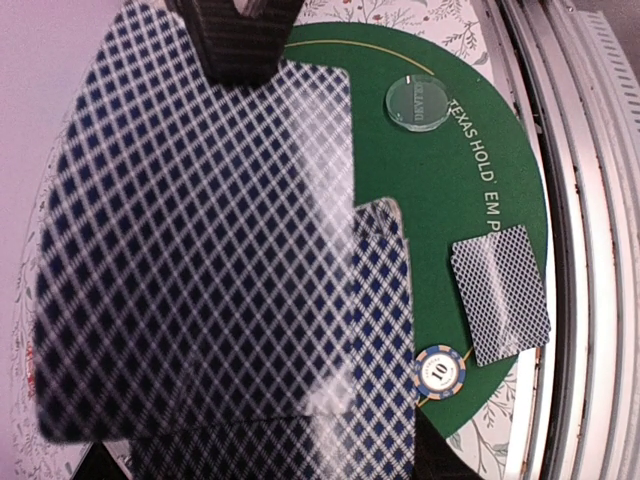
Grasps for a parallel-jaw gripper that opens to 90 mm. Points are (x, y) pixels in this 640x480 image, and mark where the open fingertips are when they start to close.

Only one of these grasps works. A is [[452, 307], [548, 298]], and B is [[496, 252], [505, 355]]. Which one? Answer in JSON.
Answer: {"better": "A", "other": "too_narrow"}

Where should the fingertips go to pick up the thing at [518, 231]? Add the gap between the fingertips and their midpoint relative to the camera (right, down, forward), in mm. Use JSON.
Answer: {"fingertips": [[448, 310], [549, 278]], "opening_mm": 84, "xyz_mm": [136, 44, 226]}

